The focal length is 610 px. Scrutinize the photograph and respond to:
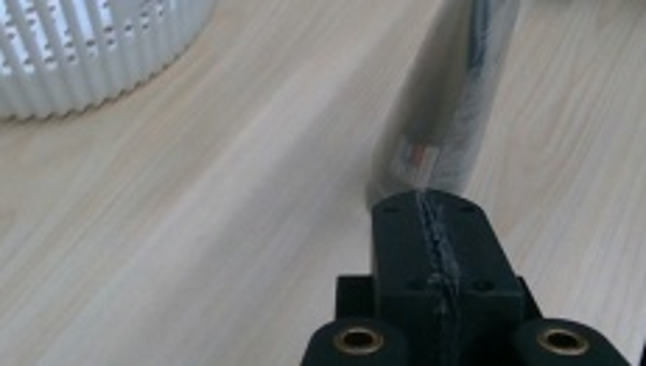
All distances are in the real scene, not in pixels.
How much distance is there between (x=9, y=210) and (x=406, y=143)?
0.504 ft

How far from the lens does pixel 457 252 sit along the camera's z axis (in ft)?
0.303

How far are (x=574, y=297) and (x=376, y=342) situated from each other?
0.621 feet

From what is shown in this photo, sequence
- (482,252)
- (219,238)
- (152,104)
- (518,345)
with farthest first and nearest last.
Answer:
1. (152,104)
2. (219,238)
3. (482,252)
4. (518,345)

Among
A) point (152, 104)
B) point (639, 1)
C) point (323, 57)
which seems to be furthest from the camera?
point (639, 1)

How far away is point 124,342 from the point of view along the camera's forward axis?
0.214 meters

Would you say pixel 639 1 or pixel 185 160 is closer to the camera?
pixel 185 160

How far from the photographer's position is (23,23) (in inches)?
8.57

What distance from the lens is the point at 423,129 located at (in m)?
0.195

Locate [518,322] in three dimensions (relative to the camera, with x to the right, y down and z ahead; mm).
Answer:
(27, 19, 80)

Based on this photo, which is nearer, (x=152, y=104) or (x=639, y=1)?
(x=152, y=104)

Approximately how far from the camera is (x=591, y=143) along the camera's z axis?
282mm

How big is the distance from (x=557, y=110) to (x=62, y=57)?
8.68 inches

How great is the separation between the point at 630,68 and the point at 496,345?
0.938ft

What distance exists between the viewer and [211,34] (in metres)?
0.302

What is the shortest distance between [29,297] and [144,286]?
39 millimetres

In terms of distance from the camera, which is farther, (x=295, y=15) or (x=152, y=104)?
(x=295, y=15)

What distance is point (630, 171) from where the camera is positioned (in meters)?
0.275

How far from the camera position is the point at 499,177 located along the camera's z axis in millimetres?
267

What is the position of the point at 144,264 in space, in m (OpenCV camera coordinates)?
(-0.066, 0.030, 0.231)

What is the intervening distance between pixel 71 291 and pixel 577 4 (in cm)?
30.0

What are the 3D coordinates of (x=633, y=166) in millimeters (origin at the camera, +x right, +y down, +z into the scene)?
(147, -8, 276)

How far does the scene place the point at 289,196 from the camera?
0.253m
